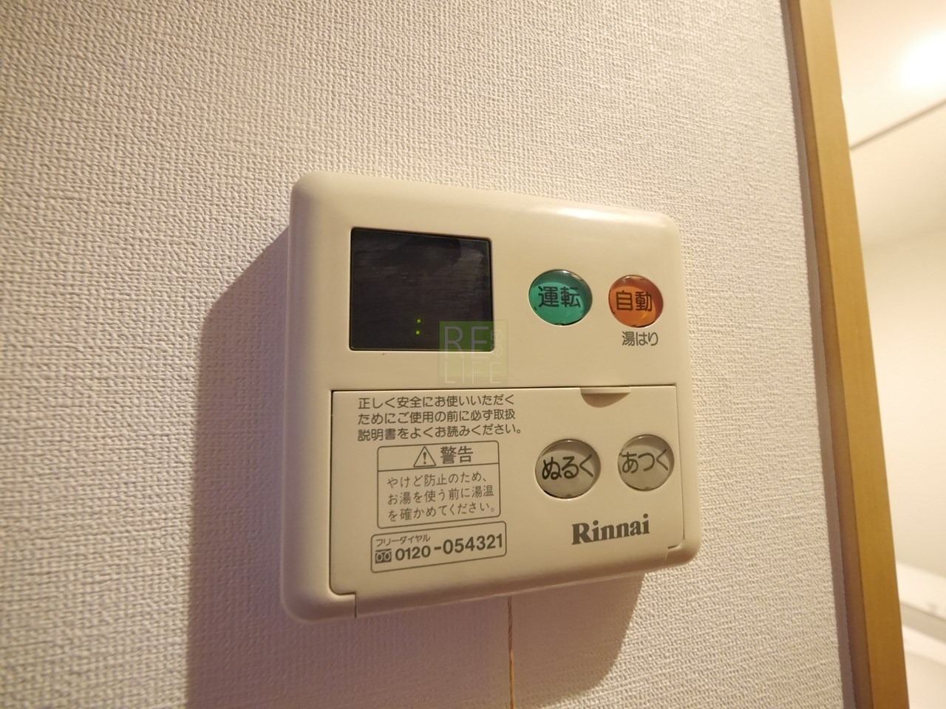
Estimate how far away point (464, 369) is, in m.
0.114
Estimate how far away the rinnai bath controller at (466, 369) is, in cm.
12.3
